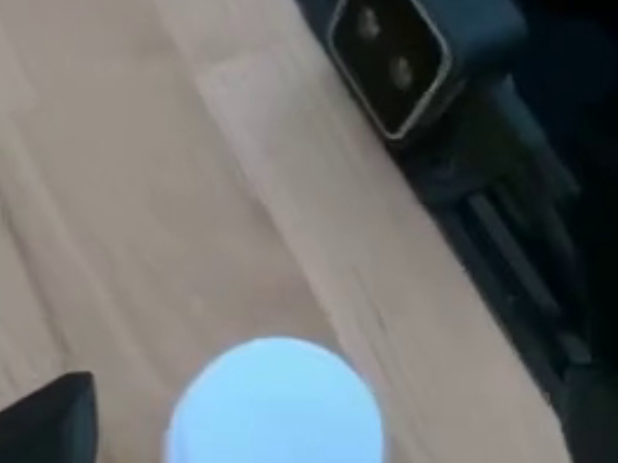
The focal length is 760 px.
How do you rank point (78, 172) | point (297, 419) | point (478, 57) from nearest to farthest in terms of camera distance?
point (297, 419), point (478, 57), point (78, 172)

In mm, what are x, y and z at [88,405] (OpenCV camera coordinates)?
(-29, 23, 98)

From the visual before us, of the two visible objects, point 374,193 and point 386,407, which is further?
point 374,193

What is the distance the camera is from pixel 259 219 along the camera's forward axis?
0.211 meters

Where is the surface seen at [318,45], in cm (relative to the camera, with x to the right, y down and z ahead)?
(0.2, -5.7, 23.7)

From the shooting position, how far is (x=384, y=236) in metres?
0.216

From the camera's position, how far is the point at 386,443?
0.194 m

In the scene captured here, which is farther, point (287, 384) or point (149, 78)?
point (149, 78)

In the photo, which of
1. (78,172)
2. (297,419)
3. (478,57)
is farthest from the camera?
(78,172)

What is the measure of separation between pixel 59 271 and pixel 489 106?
117 millimetres

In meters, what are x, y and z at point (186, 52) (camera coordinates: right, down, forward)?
(-0.037, -0.053, 0.228)

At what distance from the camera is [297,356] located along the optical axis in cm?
12.6

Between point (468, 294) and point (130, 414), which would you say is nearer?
point (130, 414)

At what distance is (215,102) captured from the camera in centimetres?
22.4

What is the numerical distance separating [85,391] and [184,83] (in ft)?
0.465

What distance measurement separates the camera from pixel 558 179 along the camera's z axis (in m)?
0.189

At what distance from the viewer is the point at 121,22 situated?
229 millimetres

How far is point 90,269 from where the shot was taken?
19.8 centimetres

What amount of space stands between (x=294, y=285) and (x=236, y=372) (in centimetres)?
8.3

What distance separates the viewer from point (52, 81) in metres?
0.217

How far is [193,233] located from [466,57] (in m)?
0.083

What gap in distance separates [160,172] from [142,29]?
0.049 m

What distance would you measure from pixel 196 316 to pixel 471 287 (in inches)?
3.01
